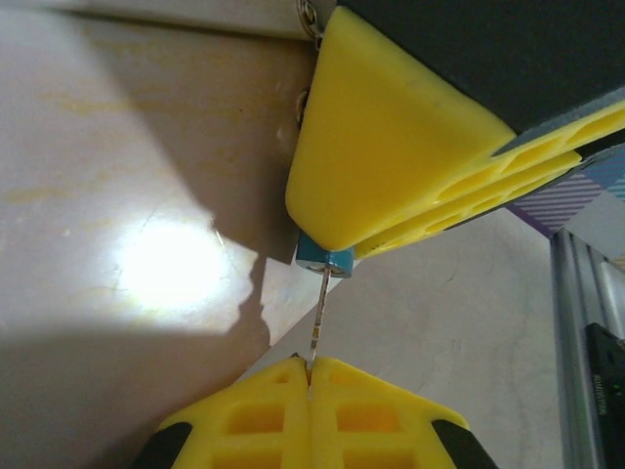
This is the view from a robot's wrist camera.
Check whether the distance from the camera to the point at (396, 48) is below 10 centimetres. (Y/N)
Y
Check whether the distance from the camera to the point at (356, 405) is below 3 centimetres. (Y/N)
N
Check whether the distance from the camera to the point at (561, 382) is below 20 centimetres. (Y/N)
N
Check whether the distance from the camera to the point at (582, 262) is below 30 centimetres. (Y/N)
N
